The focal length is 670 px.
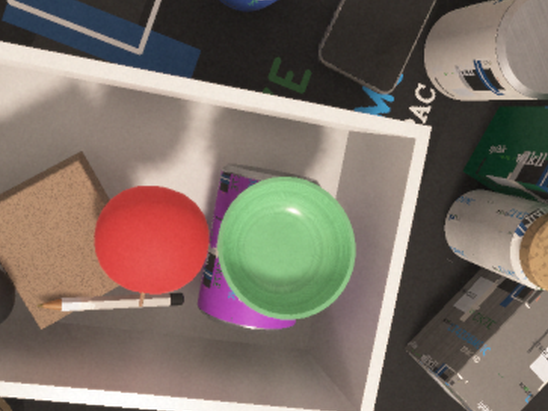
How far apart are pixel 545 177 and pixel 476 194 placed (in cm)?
8.8

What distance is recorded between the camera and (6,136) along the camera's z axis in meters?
0.473

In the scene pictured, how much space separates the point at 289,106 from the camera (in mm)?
402

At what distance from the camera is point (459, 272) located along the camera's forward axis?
58.6cm

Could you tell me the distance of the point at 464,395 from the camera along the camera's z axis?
0.517m

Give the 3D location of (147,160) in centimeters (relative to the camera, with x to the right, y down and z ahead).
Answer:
(-9.6, -3.4, 50.1)

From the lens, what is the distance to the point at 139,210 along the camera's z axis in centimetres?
36.9

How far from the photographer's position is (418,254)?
0.574 metres

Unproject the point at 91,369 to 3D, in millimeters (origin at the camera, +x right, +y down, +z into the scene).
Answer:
(-117, 105, 427)

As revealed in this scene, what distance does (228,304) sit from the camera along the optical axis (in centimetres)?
46.4

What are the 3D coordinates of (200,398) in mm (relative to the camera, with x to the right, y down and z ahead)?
(-46, 119, 418)

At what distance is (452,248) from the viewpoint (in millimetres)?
571

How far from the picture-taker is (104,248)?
0.373 meters
